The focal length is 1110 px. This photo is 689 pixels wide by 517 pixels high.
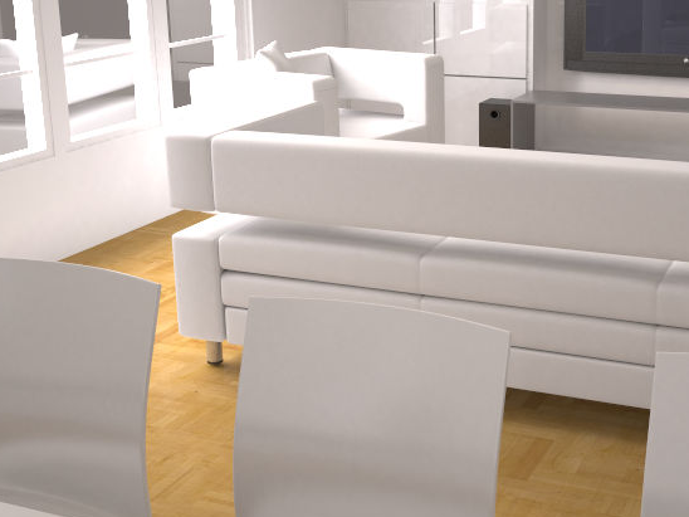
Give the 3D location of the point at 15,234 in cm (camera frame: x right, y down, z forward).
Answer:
(-145, -11, 511)

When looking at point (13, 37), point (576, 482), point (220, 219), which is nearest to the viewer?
point (576, 482)

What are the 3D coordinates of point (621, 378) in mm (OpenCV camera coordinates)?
(824, 356, 3281)

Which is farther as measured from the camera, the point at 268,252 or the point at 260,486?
the point at 268,252

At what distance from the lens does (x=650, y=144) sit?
7143 millimetres

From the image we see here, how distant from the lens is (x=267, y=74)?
5191mm

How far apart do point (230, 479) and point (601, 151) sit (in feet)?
15.1

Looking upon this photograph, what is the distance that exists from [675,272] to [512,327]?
1.71 feet

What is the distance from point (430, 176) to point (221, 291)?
0.91 metres

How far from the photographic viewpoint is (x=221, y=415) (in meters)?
3.68

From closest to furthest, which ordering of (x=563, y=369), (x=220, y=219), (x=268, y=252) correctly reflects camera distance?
(x=563, y=369) → (x=268, y=252) → (x=220, y=219)

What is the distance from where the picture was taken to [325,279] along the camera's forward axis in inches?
145

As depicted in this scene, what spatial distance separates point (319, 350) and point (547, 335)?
1.59 m

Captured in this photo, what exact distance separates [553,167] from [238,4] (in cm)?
368

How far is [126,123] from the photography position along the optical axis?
5762mm

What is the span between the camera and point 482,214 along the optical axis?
3333 millimetres

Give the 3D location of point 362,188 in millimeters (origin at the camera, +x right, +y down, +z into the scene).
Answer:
(58, -221, 3499)

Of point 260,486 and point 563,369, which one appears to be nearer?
point 260,486

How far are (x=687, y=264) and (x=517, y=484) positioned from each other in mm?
834

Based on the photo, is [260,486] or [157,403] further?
[157,403]

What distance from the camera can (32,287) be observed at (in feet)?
7.19

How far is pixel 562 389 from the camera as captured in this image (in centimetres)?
338

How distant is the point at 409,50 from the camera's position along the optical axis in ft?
24.4
